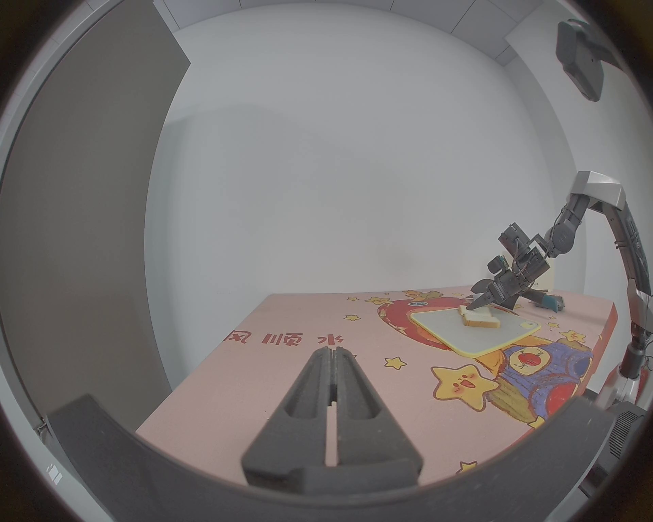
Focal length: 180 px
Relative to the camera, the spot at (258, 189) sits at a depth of 58.4 centimetres.
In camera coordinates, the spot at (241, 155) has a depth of 57.0 centimetres.
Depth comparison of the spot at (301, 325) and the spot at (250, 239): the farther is the spot at (250, 239).
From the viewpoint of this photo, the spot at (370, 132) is 61.0 centimetres away.
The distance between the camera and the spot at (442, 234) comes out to 65.6 centimetres.
